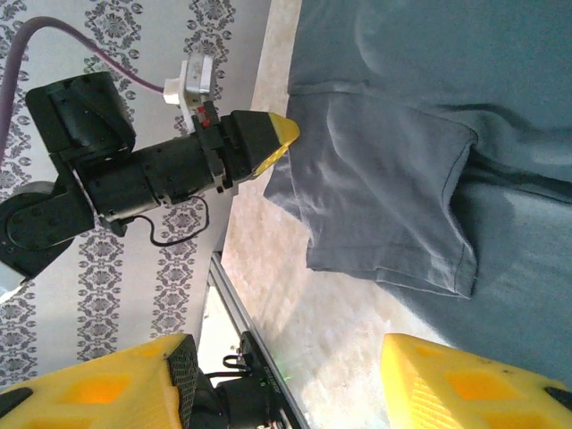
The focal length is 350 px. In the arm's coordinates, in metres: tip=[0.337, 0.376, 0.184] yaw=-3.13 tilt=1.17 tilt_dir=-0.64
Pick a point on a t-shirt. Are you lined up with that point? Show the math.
T-shirt: at (420, 107)
Where the gripper would land, going straight down: right of the picture
Error right in the picture ~ -0.077 m
Error up in the picture ~ 0.135 m
Picture right, in the arm's axes = (cos(yaw), sin(yaw)) = (cos(-3.13), sin(-3.13)) = (-1.000, -0.012)
Picture up, in the arm's axes = (-sin(yaw), cos(yaw)) = (0.012, -1.000)
Move = error right * picture right + error up * picture up = -0.077 * (-1.000, -0.012) + 0.135 * (0.012, -1.000) = (0.079, -0.134) m
New position = tip + move = (0.337, 0.376) + (0.079, -0.134) = (0.416, 0.242) m
Length of the move = sqrt(0.079**2 + (-0.134)**2) = 0.156 m
Lined up (within 0.02 m)? 0.156 >= 0.02, so no
